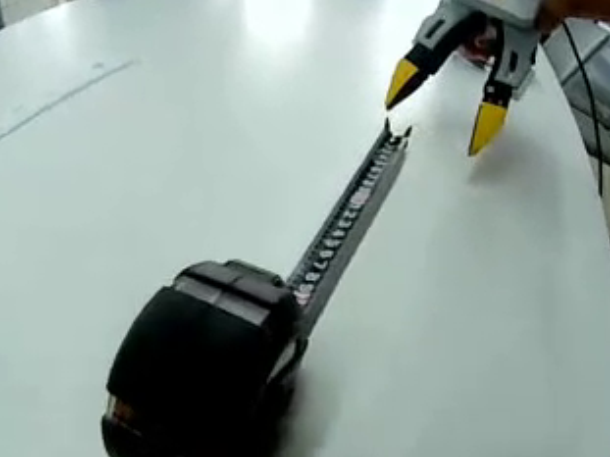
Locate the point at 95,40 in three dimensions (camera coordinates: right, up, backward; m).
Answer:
(-0.330, 0.323, -0.566)

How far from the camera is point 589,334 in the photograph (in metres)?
0.234

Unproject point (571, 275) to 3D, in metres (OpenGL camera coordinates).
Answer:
(0.209, -0.028, -0.275)

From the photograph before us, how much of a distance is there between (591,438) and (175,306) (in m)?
0.239

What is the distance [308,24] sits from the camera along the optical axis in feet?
2.197

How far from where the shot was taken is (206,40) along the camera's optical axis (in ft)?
1.831

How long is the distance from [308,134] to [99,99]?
0.767 ft

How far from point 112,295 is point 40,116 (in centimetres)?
28.3

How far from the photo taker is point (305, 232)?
0.268 meters

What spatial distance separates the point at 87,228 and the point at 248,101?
21.8 cm

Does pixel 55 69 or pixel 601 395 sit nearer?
pixel 601 395

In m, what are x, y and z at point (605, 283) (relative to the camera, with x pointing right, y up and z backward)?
(0.248, -0.033, -0.275)

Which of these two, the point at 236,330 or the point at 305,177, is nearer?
the point at 236,330

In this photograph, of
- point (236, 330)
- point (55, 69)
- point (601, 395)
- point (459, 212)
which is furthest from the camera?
point (55, 69)

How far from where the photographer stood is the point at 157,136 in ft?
1.115

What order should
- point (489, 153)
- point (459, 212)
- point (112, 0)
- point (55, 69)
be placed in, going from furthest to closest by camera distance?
point (112, 0), point (55, 69), point (489, 153), point (459, 212)

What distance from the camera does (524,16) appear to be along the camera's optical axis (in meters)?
0.269

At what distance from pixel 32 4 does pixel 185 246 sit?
356.7 centimetres

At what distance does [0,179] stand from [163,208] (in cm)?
16.8

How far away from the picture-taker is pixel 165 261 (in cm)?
23.6

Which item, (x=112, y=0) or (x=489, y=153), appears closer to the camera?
(x=489, y=153)

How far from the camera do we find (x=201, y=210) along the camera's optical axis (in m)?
0.272

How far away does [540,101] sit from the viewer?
56.5 cm
